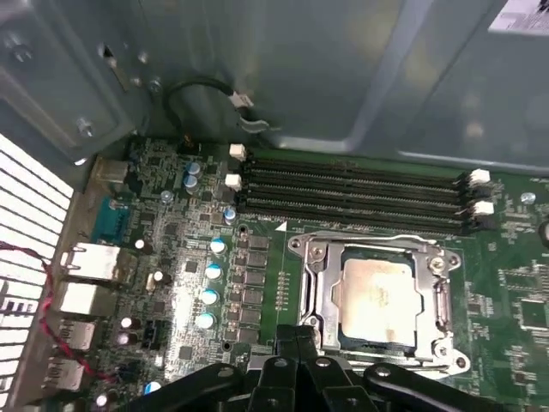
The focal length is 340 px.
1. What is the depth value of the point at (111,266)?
Approximately 16.7 centimeters.
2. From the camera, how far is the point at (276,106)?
Approximately 19.2 centimeters.
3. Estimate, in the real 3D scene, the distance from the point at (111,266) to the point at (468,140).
Approximately 20.7 centimeters.
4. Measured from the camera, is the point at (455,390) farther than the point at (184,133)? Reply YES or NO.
NO.
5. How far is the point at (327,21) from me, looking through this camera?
Approximately 13.6 centimeters.
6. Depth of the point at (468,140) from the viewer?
Approximately 19.7 centimeters.
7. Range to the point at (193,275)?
Approximately 19.4 centimeters.
